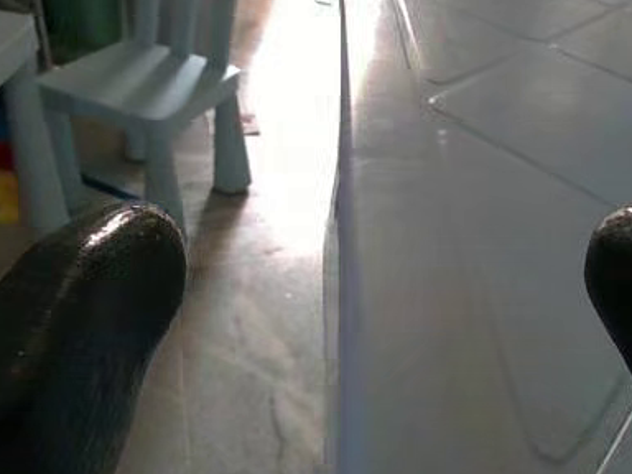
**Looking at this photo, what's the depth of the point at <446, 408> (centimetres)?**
About 13 cm.

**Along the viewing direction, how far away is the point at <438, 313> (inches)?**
About 6 in.

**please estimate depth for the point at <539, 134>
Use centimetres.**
About 24 cm.

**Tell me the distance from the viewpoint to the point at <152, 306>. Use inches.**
About 4 in.

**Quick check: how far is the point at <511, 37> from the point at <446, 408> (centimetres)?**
About 26 cm.

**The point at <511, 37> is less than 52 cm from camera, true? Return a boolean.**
True

